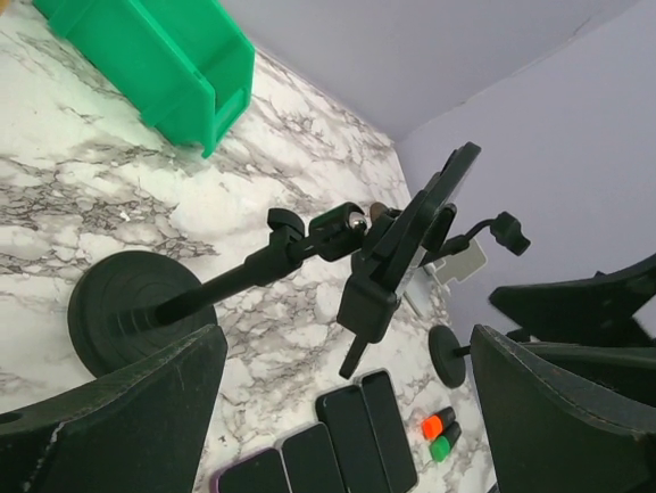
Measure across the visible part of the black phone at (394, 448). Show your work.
Physical span ≈ 14.4 cm
Opposite edges: (373, 373), (406, 491)
Span in the image = √((406 − 373)² + (491 − 373)²) = 123 px
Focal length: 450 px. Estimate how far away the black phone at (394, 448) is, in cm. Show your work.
Distance = focal length × physical span / span in the image = 450 × 14.4 / 123 = 52.7 cm
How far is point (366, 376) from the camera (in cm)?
54.1
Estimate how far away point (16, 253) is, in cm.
27.9
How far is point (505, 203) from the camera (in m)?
0.873
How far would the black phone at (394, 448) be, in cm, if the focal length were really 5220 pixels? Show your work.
Distance = focal length × physical span / span in the image = 5220 × 14.4 / 123 = 611.1 cm
